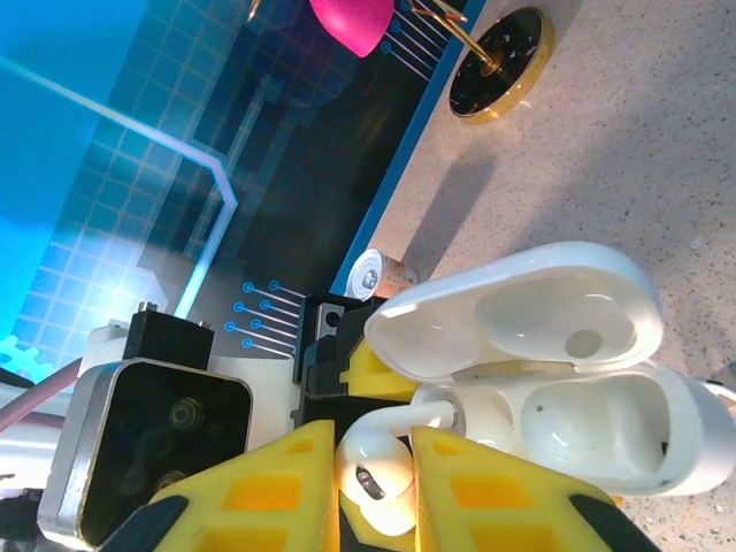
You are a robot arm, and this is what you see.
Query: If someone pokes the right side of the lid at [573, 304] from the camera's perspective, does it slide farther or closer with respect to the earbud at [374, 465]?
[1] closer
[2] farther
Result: [1] closer
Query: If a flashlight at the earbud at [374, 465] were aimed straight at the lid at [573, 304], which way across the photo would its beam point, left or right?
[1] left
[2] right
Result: [2] right
